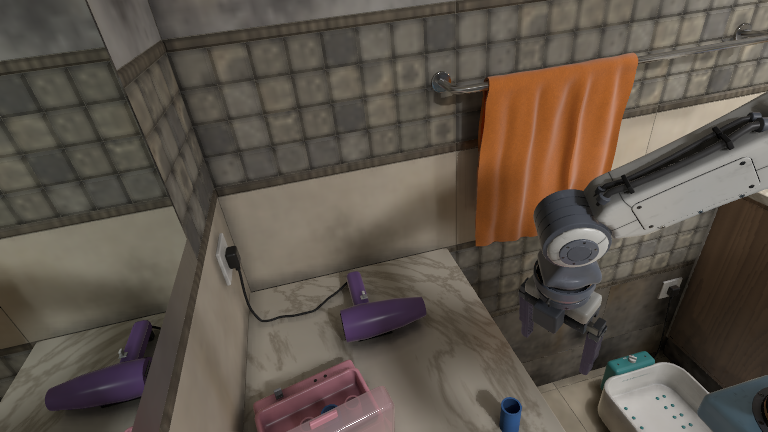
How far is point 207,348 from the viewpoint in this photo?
681mm

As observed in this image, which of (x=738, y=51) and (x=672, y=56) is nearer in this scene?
(x=672, y=56)

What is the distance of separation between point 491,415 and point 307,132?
2.279ft

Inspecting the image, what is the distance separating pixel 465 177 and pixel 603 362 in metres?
1.202

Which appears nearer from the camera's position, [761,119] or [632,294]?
[761,119]

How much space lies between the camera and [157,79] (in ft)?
2.335

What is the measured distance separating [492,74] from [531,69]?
0.103 meters

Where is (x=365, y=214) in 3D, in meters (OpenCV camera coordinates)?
(-0.049, -0.004, 1.100)

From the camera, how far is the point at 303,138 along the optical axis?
95.7 cm

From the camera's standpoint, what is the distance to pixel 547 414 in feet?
2.433

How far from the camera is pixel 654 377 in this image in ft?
5.370

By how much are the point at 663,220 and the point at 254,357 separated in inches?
32.18

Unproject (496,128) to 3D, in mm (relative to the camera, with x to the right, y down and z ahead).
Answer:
(254, -198, 935)

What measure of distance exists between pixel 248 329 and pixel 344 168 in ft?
1.472

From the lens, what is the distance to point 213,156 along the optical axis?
3.042ft

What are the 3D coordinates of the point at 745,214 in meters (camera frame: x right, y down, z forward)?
(1.162, -0.005, 1.330)

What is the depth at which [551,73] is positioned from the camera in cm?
90.7

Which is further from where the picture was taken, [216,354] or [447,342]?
[447,342]

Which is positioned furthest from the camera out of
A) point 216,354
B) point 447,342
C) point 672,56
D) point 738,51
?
point 738,51

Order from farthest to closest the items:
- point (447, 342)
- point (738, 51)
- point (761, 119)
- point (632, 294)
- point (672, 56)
point (632, 294), point (738, 51), point (672, 56), point (447, 342), point (761, 119)

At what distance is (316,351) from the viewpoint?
91.0cm

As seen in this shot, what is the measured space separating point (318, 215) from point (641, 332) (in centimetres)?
147.4

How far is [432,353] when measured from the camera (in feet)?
2.877
